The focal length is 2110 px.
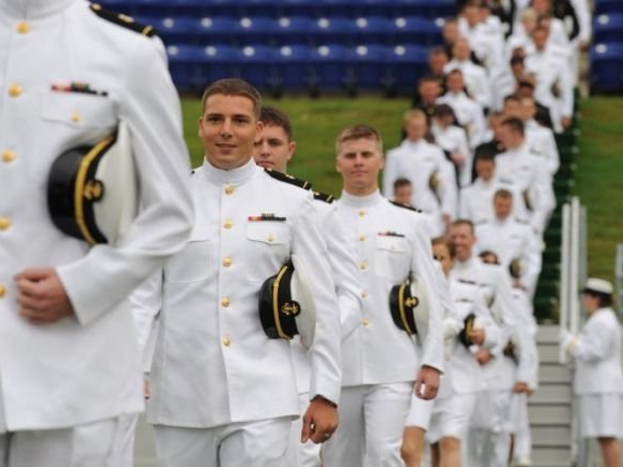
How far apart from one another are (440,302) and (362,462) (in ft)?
4.15

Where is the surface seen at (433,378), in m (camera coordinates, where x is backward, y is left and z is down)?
(-9.96, -0.58, 0.69)

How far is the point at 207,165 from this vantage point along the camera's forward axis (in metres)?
7.71

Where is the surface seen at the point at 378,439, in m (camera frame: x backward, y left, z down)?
(-10.19, -0.32, 1.00)

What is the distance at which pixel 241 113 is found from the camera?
7342 millimetres

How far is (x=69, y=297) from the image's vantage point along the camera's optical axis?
200 inches

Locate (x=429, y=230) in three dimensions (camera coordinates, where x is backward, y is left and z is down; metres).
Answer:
(-10.96, -0.62, -0.01)

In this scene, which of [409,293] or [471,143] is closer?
[409,293]

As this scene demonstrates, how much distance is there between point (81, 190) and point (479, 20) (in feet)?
67.8

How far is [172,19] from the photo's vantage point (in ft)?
105

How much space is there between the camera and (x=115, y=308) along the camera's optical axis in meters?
5.32

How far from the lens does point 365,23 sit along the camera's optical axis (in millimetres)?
30947

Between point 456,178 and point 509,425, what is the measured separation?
17.5ft

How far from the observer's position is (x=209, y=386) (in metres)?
7.21

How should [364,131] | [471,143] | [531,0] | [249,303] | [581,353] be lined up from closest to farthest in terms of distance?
[249,303]
[364,131]
[581,353]
[471,143]
[531,0]

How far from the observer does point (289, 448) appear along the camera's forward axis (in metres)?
7.38

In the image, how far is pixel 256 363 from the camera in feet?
23.8

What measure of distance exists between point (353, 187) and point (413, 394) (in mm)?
1400

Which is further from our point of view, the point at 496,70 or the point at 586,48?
the point at 586,48

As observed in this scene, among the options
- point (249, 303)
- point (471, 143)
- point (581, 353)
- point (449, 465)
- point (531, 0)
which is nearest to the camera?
point (249, 303)

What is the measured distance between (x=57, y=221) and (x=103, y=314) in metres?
0.26

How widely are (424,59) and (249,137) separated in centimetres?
2265

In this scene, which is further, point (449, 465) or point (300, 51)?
point (300, 51)
